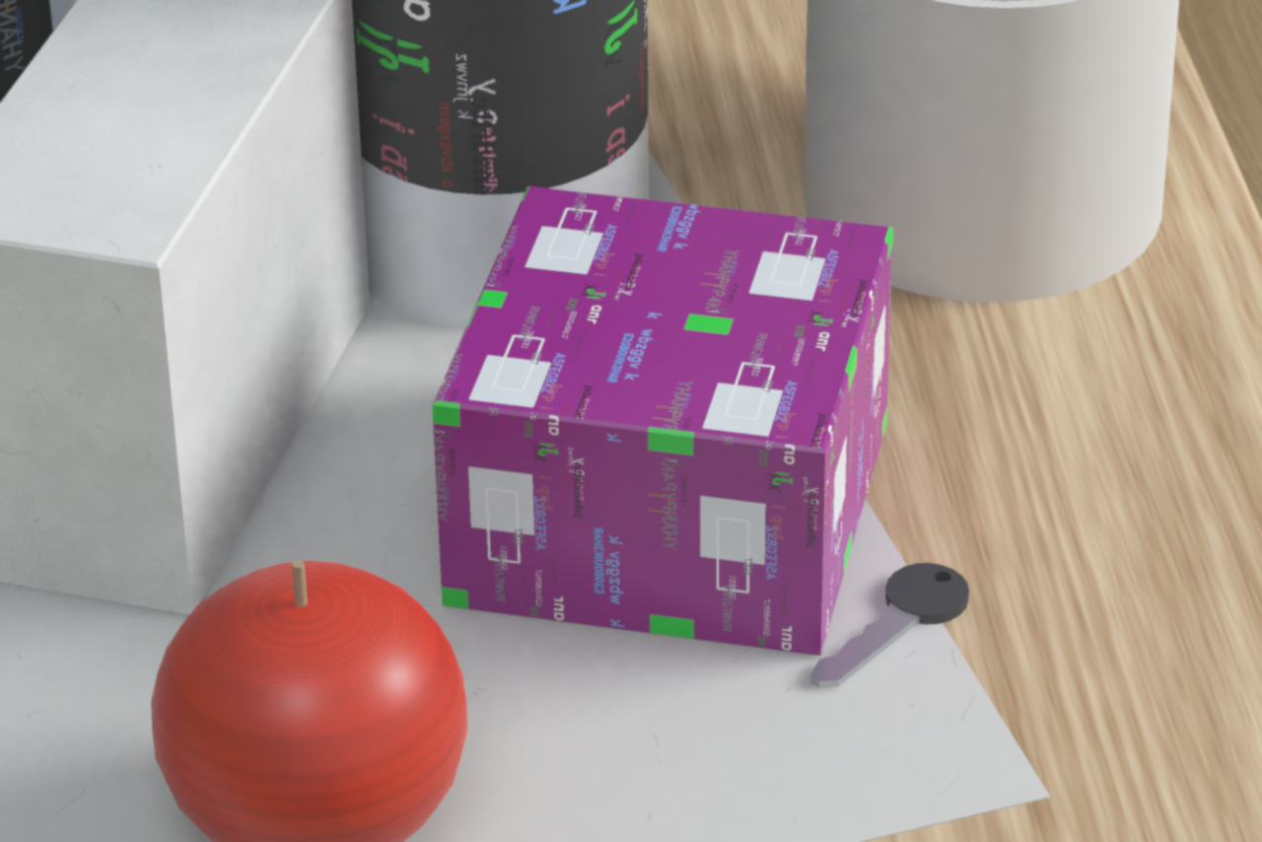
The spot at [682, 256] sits 93.0 centimetres from the camera.
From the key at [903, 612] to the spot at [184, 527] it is 16.1 centimetres.
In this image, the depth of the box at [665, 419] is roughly 88.0 centimetres.
